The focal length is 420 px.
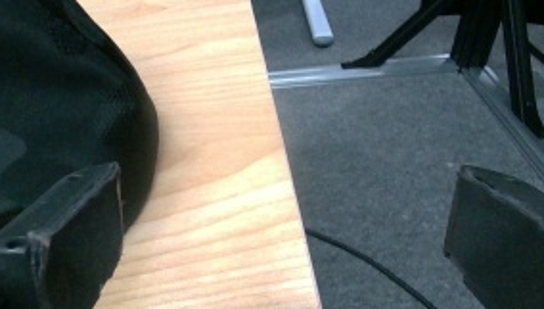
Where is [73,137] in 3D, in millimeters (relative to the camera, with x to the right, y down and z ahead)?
(-67, -6, 135)

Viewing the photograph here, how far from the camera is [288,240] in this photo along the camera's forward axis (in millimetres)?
149

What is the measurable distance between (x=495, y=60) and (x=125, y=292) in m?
1.415

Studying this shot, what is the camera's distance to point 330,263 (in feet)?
2.686

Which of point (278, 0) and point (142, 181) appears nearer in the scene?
point (142, 181)

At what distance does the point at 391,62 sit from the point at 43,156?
1327mm

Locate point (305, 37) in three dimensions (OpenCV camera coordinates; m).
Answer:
(0.115, -0.412, 1.500)

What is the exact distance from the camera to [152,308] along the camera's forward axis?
13.1 cm

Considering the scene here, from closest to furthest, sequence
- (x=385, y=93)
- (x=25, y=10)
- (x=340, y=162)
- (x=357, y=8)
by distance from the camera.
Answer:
(x=25, y=10), (x=340, y=162), (x=385, y=93), (x=357, y=8)

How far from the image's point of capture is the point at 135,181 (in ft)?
0.514

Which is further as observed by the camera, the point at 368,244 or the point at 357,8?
the point at 357,8

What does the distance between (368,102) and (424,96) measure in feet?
0.514

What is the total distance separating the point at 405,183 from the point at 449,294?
27.5 cm

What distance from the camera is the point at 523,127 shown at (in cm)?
109.6

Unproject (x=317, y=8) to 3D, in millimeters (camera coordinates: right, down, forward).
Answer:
(164, -540, 1579)

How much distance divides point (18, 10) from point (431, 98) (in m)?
1.197

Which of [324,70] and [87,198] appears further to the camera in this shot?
[324,70]

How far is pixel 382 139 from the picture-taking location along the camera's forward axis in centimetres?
108.2

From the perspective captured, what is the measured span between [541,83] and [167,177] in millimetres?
1346

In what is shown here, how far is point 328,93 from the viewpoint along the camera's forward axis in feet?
4.067

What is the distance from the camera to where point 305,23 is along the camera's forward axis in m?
1.585

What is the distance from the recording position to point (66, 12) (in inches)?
5.41

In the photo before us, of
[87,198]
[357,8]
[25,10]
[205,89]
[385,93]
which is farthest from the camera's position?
[357,8]
